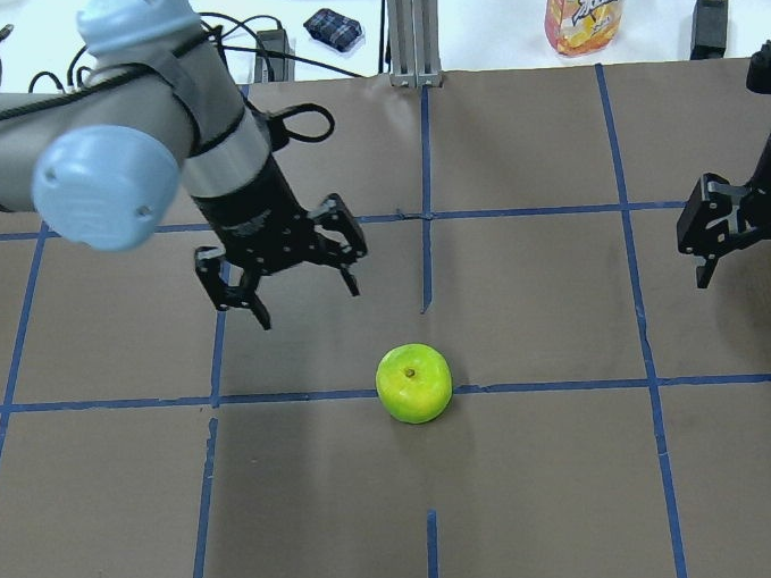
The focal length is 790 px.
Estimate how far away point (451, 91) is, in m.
1.059
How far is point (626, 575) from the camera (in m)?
0.791
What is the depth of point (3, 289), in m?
0.976
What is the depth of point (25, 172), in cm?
48.2
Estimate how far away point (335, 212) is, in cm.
67.9
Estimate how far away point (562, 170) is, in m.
0.995
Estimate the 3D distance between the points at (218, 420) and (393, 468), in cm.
20.3
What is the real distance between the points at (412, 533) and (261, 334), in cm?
29.7
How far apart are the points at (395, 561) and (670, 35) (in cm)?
91.0
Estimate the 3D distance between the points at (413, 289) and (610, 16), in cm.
54.3
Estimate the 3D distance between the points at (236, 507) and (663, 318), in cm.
52.0
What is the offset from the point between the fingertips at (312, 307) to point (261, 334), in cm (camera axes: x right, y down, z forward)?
-7.9, 1.3, 15.3
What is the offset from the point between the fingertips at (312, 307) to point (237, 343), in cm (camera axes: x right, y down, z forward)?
-10.7, 2.4, 15.2
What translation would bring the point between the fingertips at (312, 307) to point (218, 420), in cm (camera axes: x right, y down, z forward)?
-11.8, 11.3, 10.6
